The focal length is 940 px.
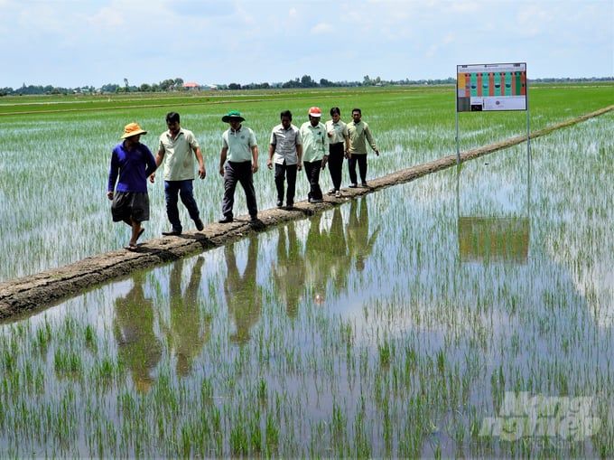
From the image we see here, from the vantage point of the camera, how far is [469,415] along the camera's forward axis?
4.34m

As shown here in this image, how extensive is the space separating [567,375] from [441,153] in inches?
563

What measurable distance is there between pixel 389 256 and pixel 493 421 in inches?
168

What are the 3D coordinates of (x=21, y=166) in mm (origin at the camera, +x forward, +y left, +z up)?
(17469, 5306, 1174)

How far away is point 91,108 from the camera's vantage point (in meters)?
49.9

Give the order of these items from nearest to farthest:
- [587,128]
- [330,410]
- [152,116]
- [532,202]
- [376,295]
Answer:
1. [330,410]
2. [376,295]
3. [532,202]
4. [587,128]
5. [152,116]

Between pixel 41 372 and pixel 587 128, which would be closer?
pixel 41 372

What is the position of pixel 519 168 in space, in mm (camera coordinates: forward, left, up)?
(15344, -3468, 1001)

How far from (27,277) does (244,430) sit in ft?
12.3

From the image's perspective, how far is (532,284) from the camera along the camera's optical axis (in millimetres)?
6961

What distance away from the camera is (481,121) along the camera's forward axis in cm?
3053

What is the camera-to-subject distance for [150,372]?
522cm

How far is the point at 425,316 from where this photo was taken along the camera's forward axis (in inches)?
243

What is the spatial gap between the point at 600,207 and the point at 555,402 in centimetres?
676

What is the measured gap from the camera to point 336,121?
12.4 meters

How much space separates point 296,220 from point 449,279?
388 cm

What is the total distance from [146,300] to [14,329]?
108 centimetres

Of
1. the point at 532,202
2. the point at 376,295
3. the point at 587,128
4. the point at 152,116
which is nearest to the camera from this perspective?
the point at 376,295

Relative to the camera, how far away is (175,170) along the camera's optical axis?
914 cm

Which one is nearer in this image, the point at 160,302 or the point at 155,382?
the point at 155,382

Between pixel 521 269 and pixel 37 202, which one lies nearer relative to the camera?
pixel 521 269

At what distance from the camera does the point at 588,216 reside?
10.1m

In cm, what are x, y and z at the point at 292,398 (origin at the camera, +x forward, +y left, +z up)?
(469, 7, -84)
